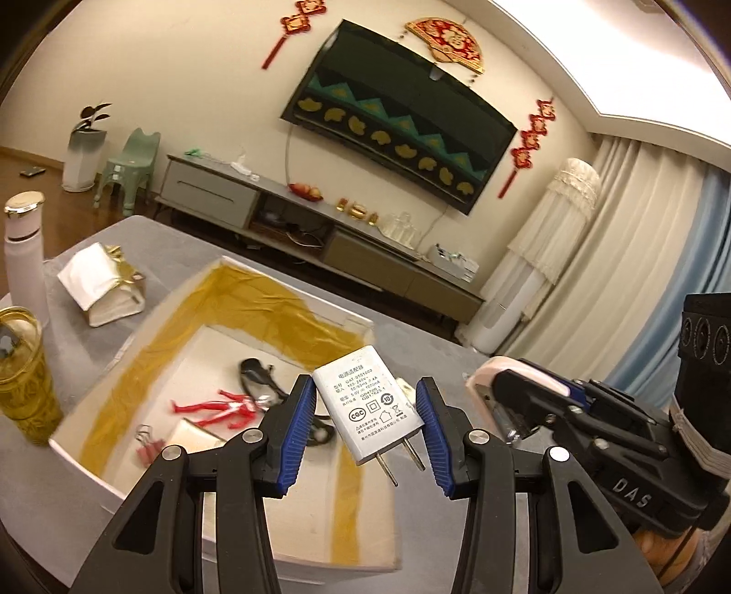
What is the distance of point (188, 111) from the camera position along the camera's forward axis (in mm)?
1231

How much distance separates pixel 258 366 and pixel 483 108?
2.027 m

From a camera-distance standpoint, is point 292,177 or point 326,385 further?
point 292,177

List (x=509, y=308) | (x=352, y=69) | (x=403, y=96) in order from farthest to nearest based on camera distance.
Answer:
(x=509, y=308) > (x=403, y=96) > (x=352, y=69)

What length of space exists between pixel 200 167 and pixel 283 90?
72.4cm

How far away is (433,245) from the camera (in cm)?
203.3

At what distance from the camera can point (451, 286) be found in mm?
1806

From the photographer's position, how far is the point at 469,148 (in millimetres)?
1573

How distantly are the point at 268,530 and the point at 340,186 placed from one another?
6.033ft

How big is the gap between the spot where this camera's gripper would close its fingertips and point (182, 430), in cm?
18.7

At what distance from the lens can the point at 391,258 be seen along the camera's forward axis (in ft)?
5.378

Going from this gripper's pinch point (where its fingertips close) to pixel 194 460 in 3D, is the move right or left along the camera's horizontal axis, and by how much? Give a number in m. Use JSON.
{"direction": "left", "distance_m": 0.054}

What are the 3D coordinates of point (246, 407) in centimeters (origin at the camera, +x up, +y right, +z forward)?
(-10.8, -13.2, 27.9)

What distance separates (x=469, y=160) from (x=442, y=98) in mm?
464

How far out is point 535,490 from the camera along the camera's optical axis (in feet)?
0.199

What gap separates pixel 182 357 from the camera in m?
0.300

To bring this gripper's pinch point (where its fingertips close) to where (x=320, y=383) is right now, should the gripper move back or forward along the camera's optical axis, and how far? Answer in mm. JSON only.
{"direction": "back", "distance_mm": 22}

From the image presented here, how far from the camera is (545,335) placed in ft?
5.984

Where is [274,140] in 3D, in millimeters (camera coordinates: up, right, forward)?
(1074, -582, 1488)

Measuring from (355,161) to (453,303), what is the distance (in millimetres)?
1168

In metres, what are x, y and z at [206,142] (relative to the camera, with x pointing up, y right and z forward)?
(1.097, -1.048, 1.386)

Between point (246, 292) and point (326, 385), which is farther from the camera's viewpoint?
point (246, 292)

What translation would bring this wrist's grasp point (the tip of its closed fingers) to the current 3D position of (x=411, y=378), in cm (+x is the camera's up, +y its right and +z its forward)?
(-10.1, 9.2, 41.4)

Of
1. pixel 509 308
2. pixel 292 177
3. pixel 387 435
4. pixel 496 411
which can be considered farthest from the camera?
pixel 509 308

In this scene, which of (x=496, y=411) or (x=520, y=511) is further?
(x=520, y=511)

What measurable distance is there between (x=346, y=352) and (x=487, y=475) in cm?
34.1

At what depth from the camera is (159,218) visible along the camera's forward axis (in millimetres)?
1364
